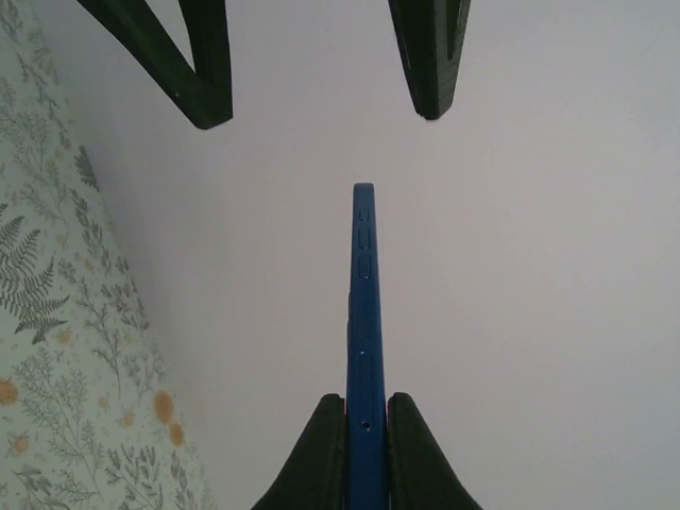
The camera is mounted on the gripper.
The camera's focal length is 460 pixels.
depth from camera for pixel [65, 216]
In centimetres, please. 51 cm
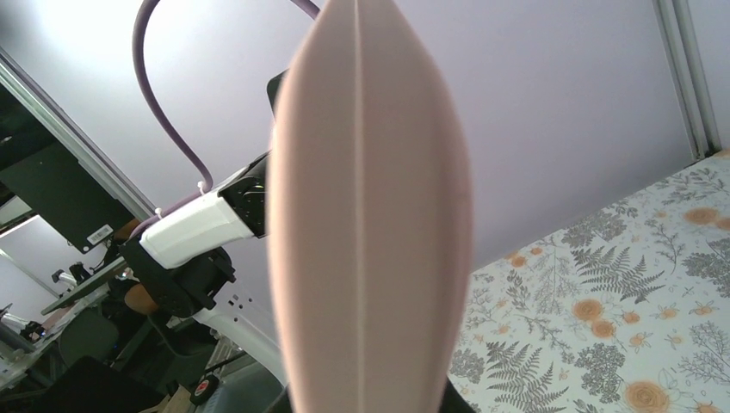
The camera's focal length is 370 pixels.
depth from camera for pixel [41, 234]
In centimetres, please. 326 cm
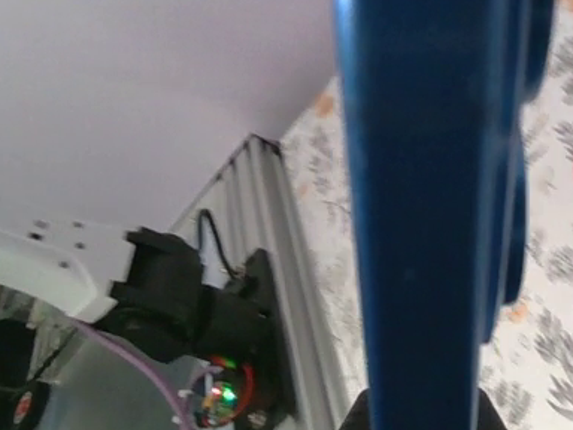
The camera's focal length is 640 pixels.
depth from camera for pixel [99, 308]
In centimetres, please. 51 cm
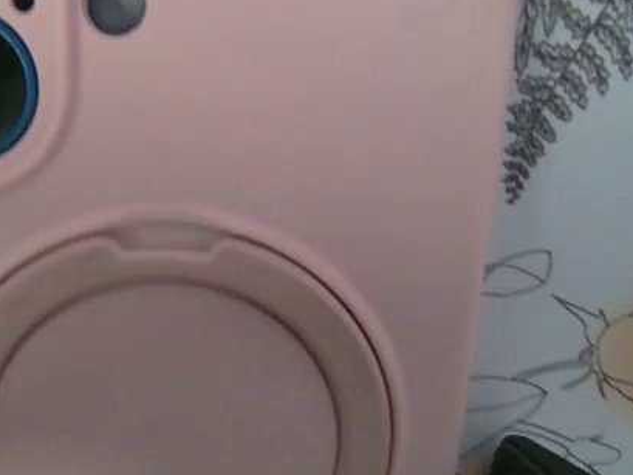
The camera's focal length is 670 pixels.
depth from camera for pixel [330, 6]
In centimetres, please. 7 cm
